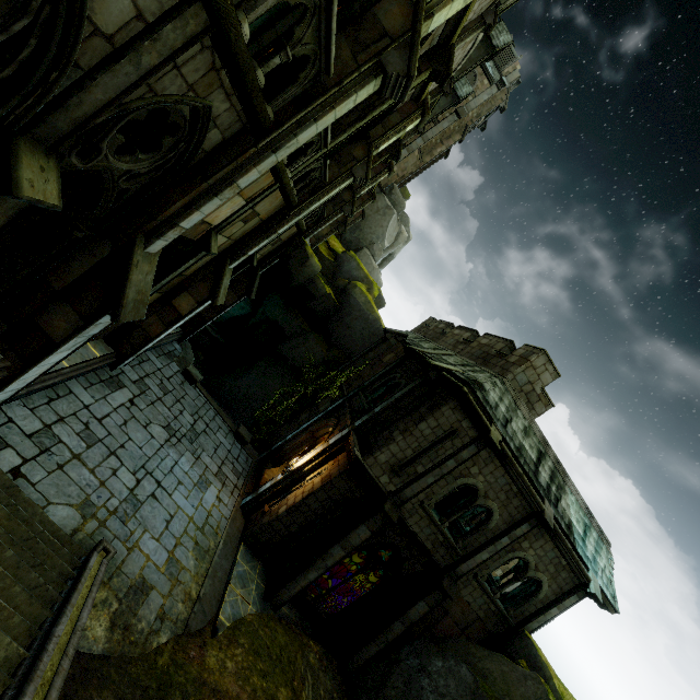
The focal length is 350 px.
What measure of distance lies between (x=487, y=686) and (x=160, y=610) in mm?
10214

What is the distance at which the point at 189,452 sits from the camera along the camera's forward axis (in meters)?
13.6

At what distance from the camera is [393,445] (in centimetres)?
1207

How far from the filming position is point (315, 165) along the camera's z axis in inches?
395

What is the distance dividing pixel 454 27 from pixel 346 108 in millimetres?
4402

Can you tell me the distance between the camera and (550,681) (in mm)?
12008

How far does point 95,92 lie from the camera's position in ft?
11.7

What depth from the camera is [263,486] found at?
47.8ft

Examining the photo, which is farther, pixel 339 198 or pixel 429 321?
pixel 429 321

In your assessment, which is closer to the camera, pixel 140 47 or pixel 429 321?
pixel 140 47

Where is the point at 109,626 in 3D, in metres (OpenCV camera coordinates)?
(-5.16, 5.93, 7.52)

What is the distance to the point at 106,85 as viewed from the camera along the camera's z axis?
3.58 metres

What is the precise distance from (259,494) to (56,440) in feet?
24.0

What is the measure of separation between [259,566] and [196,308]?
31.1 ft

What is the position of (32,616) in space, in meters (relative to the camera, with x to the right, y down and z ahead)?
(-5.04, 4.22, 5.55)

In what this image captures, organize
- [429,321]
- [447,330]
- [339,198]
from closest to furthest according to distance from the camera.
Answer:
[339,198] < [447,330] < [429,321]

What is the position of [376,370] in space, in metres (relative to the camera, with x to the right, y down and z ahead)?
(1.49, 1.13, 19.50)

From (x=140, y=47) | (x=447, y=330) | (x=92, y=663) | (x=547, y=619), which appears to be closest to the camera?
(x=140, y=47)

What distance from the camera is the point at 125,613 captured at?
313 inches

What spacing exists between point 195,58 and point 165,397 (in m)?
13.0

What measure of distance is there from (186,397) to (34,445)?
732cm

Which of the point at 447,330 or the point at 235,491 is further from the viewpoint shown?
the point at 447,330

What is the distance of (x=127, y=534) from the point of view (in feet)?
30.1
